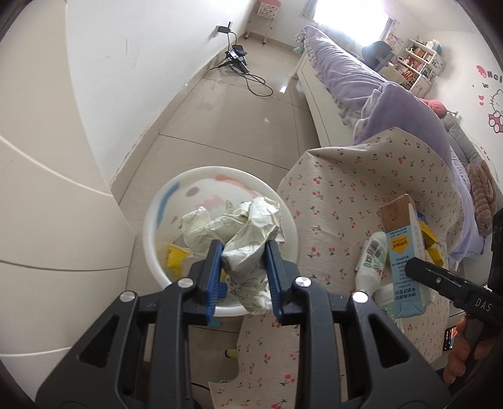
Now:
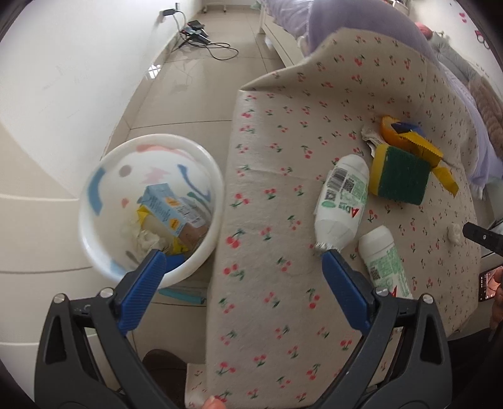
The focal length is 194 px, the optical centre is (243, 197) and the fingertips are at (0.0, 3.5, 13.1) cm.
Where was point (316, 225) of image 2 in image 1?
[357, 278]
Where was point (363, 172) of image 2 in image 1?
[386, 245]
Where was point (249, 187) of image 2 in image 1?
[320, 243]
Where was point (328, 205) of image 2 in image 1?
[367, 265]
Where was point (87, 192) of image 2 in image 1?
[159, 203]
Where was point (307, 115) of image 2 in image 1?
[353, 191]
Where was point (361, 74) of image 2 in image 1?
[399, 169]
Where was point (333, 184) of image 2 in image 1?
[370, 251]
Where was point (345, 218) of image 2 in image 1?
[376, 275]
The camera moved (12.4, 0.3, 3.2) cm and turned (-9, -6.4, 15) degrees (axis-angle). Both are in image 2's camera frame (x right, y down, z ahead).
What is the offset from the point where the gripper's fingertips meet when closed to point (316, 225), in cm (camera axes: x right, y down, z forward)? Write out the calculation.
Match in image 1: (357, 278)
Lens distortion: too large to triangulate
Depth by eye ≈ 16.0 cm
Right of the camera ≈ 6.4 cm
Down from the camera ≈ 2.4 cm
From the fingertips = (right, down, depth) − fingertips = (6.4, 2.4, 16.0) − (0.0, 3.5, 13.1) = (6.4, -1.1, 2.9) cm
Between the fingers? no
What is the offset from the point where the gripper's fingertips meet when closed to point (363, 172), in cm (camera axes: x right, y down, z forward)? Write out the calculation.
Match in image 1: (386, 245)
Lens distortion: too large to triangulate
Depth by eye ≈ 17.4 cm
Right of the camera ≈ 12.6 cm
Down from the camera ≈ -2.7 cm
From the fingertips = (right, down, depth) − fingertips = (12.6, -2.7, 17.4) − (0.0, 3.5, 13.1) = (12.6, -6.2, 4.3) cm
Between the fingers? no
